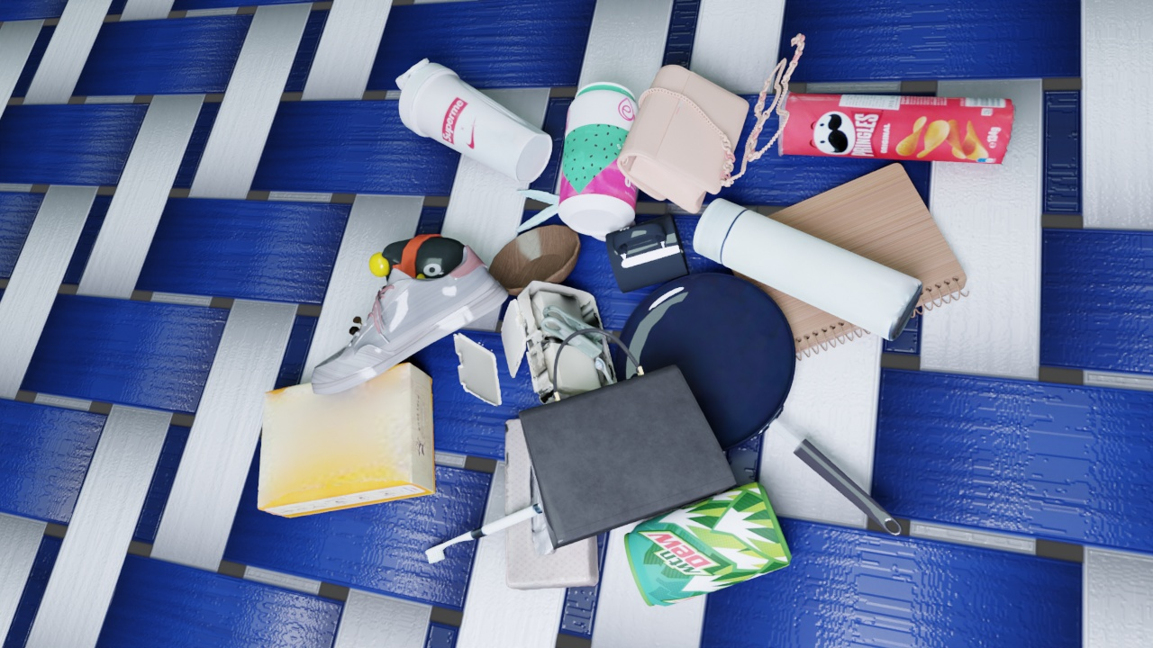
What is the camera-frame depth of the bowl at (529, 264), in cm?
97.8
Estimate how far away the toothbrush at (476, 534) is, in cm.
86.7
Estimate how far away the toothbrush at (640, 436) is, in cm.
86.8
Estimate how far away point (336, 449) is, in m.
0.918
